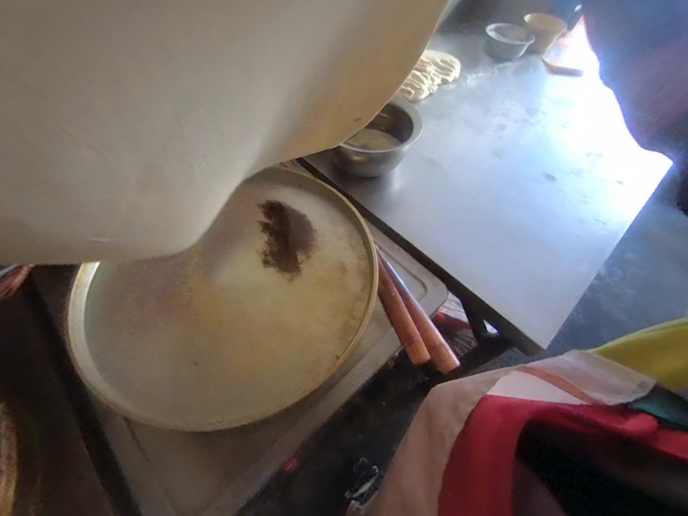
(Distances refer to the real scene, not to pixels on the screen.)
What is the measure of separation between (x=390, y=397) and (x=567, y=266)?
0.884 metres

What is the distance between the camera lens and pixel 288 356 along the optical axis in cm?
51.5

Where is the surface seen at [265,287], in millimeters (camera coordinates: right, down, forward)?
(-154, 58, 592)

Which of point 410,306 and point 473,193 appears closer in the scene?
point 410,306

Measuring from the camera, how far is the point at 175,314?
557 mm

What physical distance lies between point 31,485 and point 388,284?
0.668 meters

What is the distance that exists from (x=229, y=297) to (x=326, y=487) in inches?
39.25

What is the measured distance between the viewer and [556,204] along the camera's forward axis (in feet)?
2.631

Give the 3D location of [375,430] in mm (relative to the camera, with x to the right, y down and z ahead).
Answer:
(130, 711, 1236)

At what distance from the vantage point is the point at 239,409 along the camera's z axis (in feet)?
1.505

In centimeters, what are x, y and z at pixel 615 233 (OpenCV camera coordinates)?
(68.1, -6.2, 75.3)

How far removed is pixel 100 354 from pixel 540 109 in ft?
4.620

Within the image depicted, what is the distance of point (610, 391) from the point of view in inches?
6.98

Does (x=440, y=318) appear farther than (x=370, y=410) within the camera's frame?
No

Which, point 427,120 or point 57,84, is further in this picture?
point 427,120

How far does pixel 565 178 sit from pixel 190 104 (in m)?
0.954

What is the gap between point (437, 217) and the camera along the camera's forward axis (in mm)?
772

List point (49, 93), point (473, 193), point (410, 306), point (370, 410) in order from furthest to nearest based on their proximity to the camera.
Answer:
point (370, 410) > point (473, 193) > point (410, 306) > point (49, 93)

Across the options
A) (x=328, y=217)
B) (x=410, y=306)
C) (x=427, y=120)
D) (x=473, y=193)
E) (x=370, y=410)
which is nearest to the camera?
(x=410, y=306)

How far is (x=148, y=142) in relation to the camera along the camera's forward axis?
44.5 centimetres

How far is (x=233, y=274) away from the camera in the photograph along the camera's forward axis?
601 millimetres

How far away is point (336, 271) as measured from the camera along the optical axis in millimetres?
617

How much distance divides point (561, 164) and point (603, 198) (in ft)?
0.490
